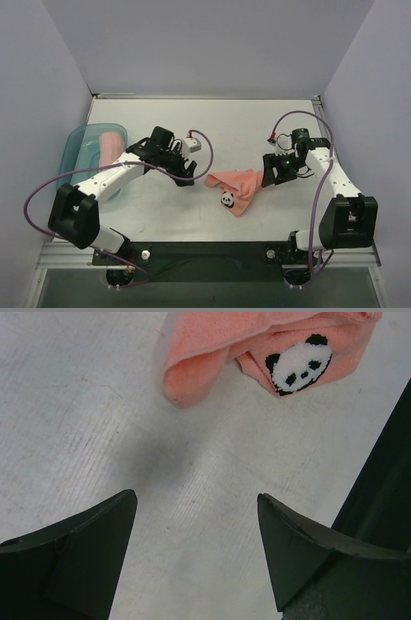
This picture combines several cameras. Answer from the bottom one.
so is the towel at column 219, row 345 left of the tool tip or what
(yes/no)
No.
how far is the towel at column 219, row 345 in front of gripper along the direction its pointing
0.12 m.
